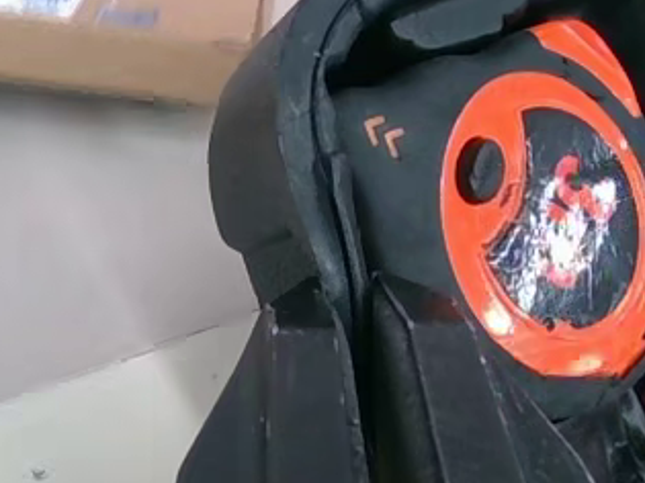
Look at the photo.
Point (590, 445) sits 12.2 cm from the camera.
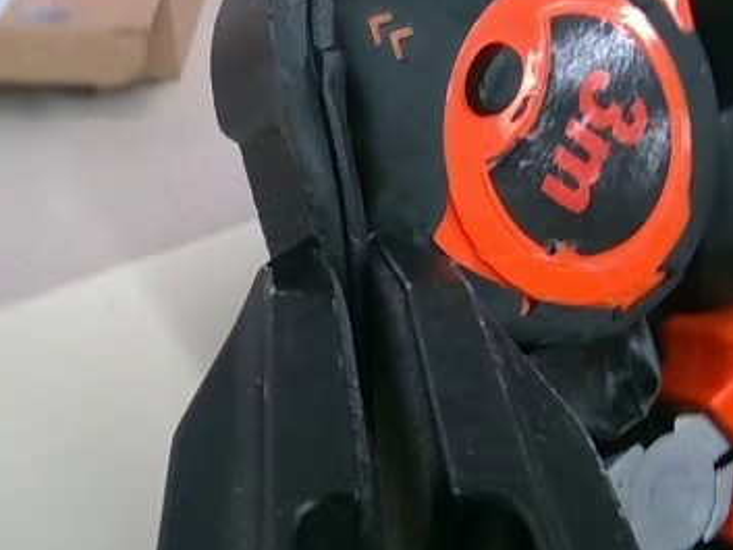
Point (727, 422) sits 13.7 cm from the camera.
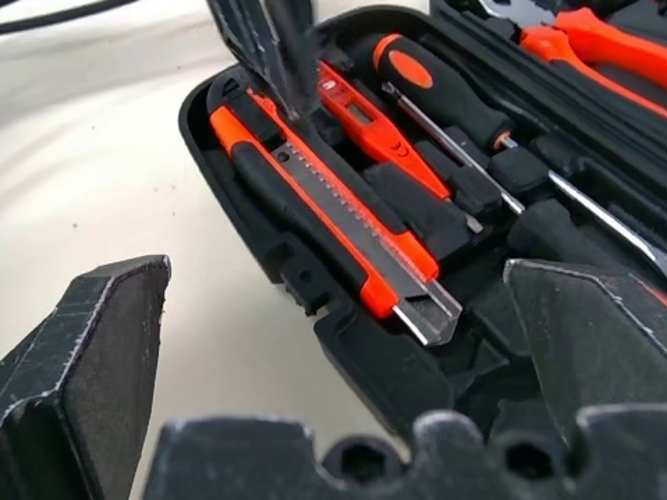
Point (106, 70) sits 31.3 cm from the camera.
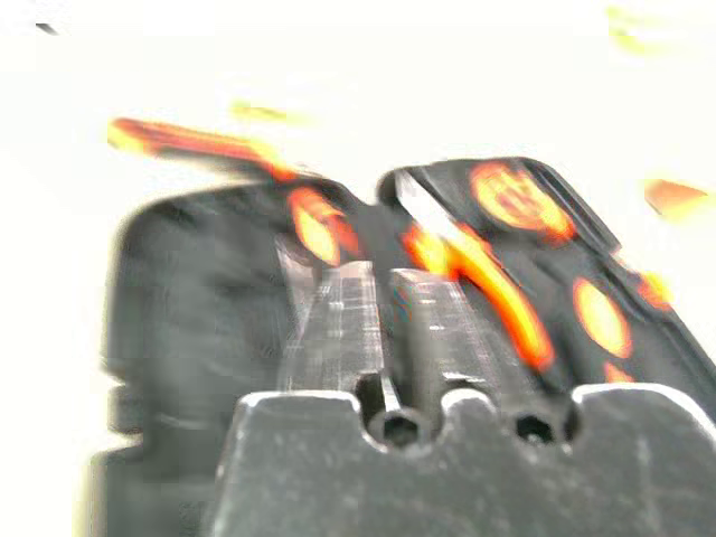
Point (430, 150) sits 31.8 cm from the camera.
